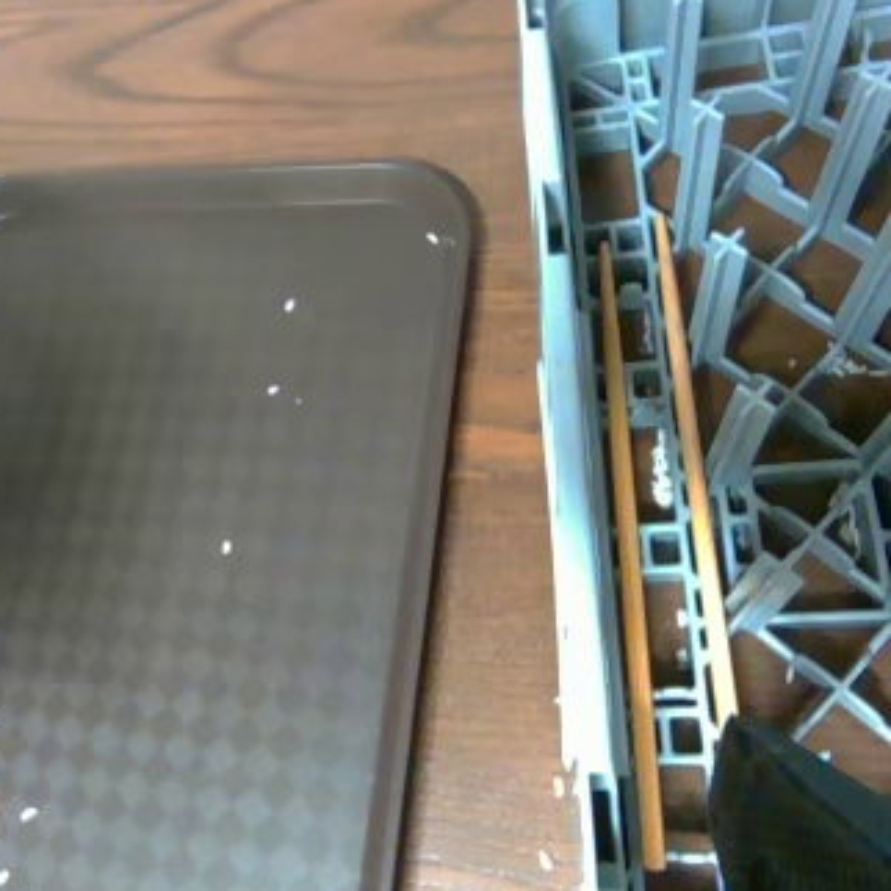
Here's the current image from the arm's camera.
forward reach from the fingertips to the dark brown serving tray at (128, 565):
28 cm
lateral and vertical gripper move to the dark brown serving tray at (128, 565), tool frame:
10 cm to the left; 14 cm down
